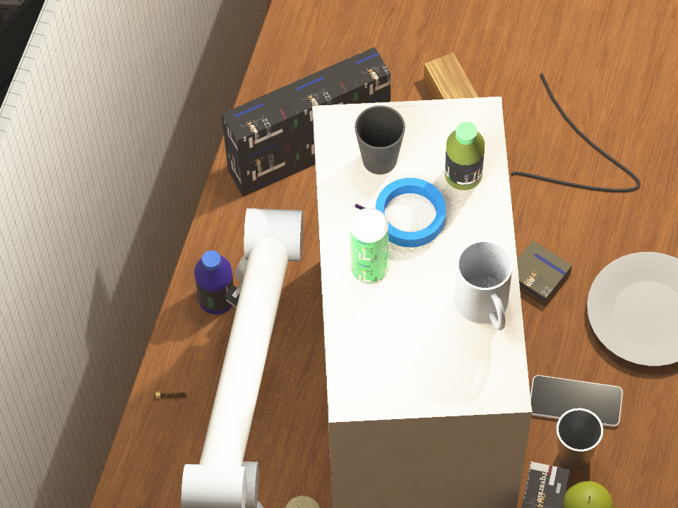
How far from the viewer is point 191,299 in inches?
147.30

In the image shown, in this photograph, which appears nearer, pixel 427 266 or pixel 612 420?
pixel 427 266

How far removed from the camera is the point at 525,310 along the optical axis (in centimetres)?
372.4

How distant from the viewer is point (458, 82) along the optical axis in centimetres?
386.5

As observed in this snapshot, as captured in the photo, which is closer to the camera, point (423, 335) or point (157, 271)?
point (423, 335)

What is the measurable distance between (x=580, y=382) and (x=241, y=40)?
1360 millimetres

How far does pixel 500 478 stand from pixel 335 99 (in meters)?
0.747

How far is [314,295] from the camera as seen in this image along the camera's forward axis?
3.742 meters

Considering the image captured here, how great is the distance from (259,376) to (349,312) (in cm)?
17.1

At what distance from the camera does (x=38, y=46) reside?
329.3 cm

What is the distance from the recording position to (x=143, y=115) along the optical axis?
401.2cm

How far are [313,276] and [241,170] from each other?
21.5 centimetres

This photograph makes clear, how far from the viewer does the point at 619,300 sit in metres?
3.725

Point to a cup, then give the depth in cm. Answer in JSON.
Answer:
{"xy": [379, 137], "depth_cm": 326.9}

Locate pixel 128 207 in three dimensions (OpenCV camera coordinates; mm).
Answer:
(-382, -84, 4068)

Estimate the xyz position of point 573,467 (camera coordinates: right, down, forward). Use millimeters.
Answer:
(375, 341, 3576)

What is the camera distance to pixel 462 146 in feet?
10.379

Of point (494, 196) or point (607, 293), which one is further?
point (607, 293)
